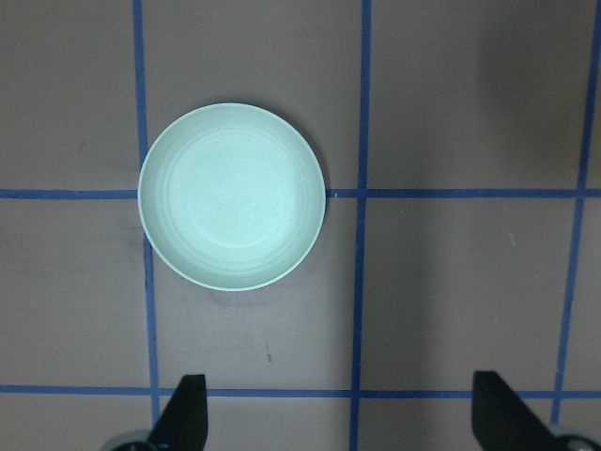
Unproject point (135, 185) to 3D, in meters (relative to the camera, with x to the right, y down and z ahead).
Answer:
(-0.190, -0.044, 0.488)

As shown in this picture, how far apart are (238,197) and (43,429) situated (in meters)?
0.384

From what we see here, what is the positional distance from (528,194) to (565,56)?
0.149 m

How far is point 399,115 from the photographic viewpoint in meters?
0.471

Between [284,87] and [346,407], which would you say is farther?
[346,407]

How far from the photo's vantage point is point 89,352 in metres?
0.521

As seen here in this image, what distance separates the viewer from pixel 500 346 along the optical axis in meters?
0.510

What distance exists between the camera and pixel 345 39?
0.460m

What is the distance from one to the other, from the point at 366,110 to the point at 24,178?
391 millimetres

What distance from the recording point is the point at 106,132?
18.88 inches

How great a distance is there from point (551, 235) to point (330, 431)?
348 millimetres

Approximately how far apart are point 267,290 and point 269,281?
3.2 cm

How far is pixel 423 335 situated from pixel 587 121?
0.297m

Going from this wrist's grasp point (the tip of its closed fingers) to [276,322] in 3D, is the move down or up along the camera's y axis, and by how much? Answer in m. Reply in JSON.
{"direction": "down", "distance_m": 0.057}

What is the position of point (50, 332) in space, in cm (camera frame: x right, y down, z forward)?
(-30.4, 12.8, 51.7)

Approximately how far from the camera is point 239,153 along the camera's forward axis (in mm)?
476

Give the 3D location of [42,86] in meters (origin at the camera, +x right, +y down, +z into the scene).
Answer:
(-0.287, -0.151, 0.474)

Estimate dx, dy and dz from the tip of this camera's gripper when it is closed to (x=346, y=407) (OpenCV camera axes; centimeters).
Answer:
(3.9, 16.2, 36.4)

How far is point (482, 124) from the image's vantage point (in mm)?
471

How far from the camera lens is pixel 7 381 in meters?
0.528

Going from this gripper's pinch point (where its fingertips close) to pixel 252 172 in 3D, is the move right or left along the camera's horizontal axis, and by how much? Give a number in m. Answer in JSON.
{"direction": "left", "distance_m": 0.070}

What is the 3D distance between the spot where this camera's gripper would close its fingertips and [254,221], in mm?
340

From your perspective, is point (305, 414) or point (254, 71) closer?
point (254, 71)

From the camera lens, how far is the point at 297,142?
1.496 feet
